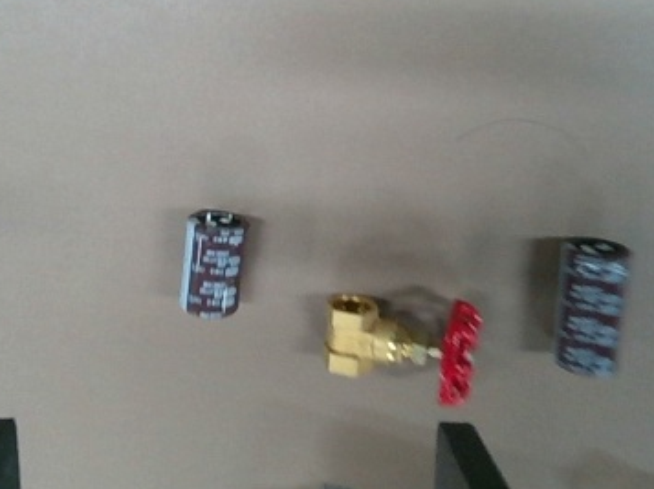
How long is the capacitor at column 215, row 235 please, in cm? 5.4cm
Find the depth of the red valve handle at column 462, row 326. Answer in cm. 32.7cm
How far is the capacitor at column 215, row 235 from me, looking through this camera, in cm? 33.6cm
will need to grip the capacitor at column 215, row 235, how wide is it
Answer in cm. 2.7cm
